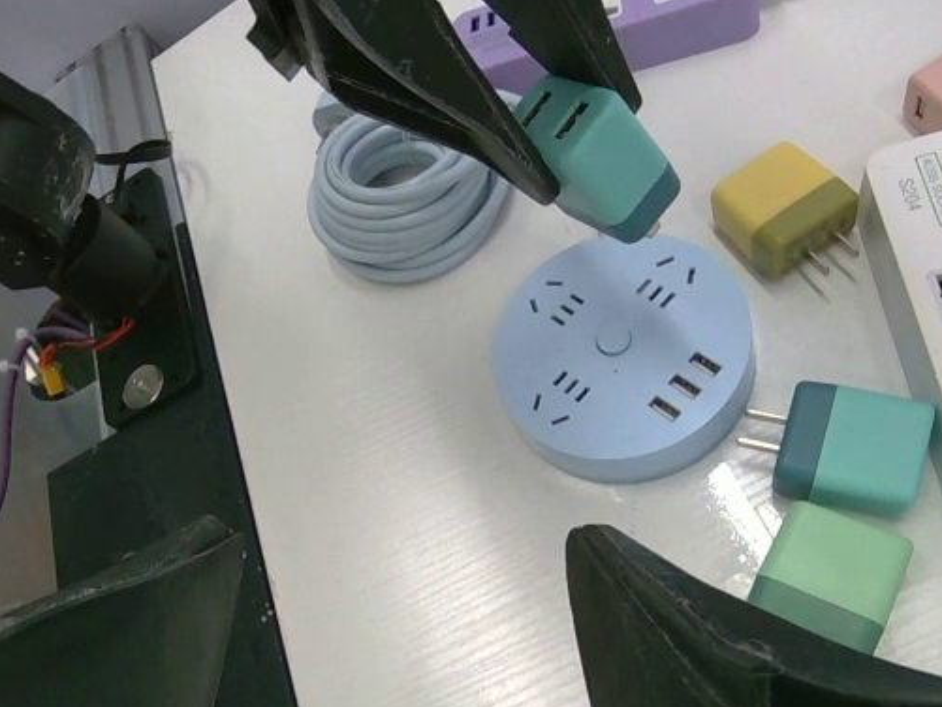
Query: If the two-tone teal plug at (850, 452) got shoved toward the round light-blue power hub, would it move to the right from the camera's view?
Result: no
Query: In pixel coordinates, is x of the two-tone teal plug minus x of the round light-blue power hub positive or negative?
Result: positive
